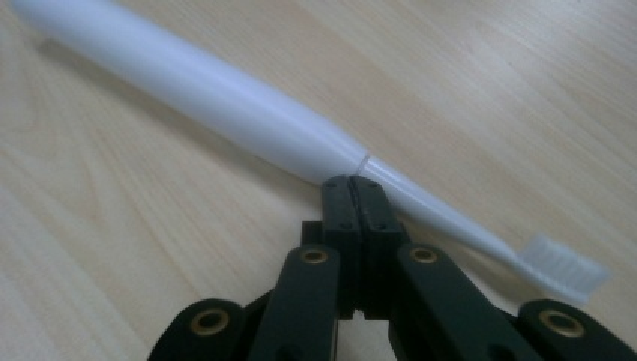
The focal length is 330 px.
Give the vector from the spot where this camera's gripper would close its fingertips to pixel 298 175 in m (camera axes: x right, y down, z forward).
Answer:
(-0.016, -0.008, 0.008)

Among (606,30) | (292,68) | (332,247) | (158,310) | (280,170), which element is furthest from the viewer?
(606,30)

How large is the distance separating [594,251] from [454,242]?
0.07 meters

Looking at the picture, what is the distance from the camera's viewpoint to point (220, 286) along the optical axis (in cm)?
10.8

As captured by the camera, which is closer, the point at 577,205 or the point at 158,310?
the point at 158,310

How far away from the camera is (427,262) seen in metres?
0.07

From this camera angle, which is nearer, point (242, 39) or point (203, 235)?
point (203, 235)

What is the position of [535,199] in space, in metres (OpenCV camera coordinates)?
(0.089, 0.008, 0.133)

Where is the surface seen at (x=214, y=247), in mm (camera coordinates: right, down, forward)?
(-36, 23, 113)

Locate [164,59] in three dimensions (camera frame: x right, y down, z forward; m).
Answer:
(-0.056, -0.044, 0.119)

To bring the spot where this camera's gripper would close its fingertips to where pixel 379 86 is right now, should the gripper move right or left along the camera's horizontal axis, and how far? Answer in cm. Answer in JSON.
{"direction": "right", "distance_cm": 1.9}

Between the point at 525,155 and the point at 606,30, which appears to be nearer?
the point at 525,155

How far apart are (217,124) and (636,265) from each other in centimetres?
16.8

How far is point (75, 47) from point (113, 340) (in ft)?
0.36

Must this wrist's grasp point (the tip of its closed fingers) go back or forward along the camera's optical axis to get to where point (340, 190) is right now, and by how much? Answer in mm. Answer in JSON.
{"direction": "back", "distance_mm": 21}

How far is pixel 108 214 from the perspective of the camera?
0.12m

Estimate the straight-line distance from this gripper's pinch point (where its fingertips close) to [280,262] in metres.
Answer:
0.03

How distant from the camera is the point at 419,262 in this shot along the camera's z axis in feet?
0.22

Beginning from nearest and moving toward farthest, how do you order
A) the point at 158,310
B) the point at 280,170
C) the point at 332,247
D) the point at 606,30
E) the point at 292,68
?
the point at 332,247 → the point at 158,310 → the point at 280,170 → the point at 292,68 → the point at 606,30

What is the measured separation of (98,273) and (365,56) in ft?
0.46

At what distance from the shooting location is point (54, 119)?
127mm

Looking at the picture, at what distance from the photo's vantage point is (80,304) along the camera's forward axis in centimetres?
10.2

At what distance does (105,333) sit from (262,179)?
6.9 cm

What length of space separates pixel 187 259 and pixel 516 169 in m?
0.14

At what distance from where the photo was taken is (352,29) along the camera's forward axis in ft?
0.53

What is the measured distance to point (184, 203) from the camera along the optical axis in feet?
0.39

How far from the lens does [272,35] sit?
15.6cm
